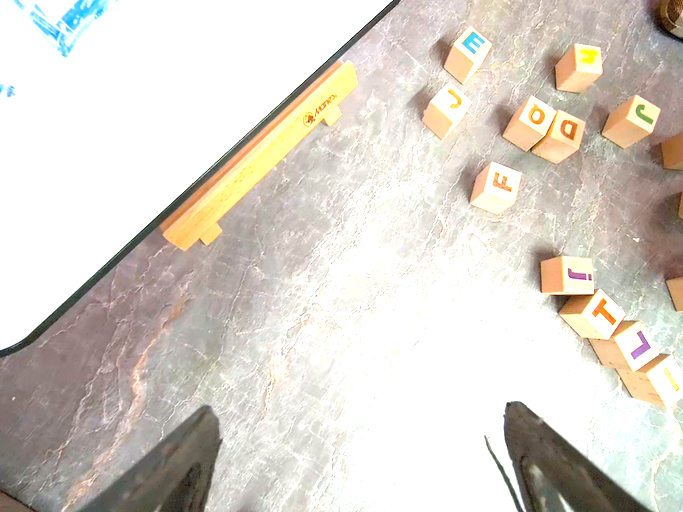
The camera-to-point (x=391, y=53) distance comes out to 30.7 cm.
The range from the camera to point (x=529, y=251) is 27.1 cm.
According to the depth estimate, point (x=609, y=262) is 27.1 cm from the camera.
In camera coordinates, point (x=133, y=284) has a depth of 26.3 cm.
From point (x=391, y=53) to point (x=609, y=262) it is 30.1 cm.
